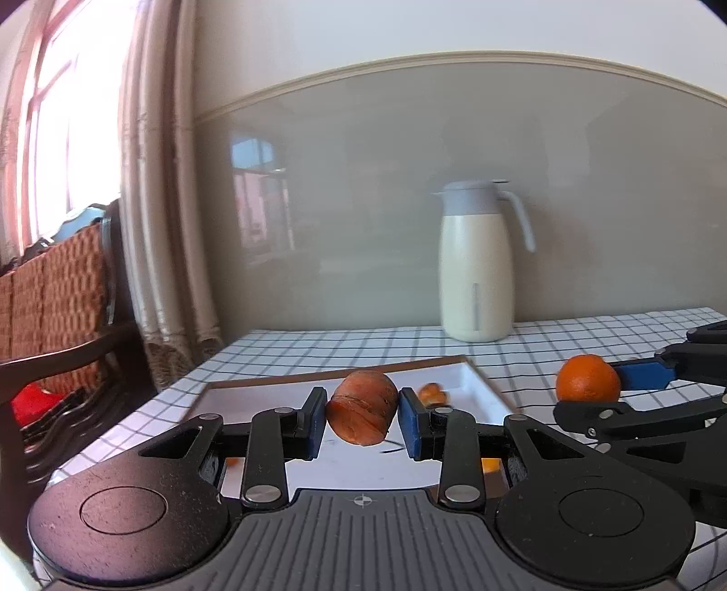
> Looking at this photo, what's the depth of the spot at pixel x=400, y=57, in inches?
Approximately 22 in
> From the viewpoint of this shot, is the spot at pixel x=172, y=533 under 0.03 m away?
No
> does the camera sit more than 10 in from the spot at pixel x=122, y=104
Yes
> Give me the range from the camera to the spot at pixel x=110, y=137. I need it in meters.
Approximately 0.87 m
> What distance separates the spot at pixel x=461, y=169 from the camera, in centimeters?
Approximately 60 cm
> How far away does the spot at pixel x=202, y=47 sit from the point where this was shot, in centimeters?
Approximately 64 cm
